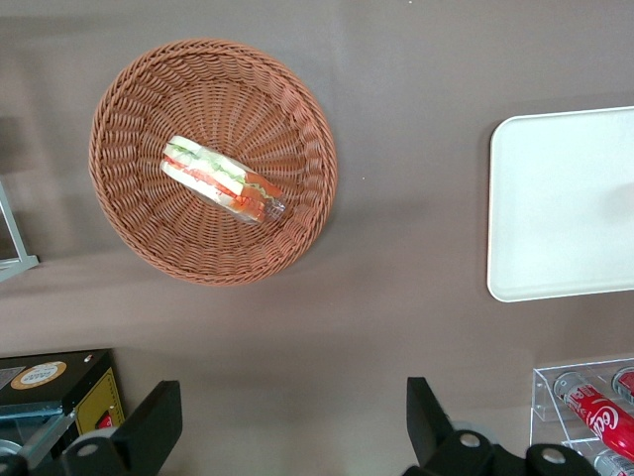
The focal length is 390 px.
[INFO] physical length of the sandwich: 0.164 meters.
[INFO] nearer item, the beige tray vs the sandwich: The sandwich.
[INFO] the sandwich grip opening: 0.051 meters.
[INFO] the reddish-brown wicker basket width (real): 0.296 meters.
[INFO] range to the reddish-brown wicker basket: 0.479 meters.
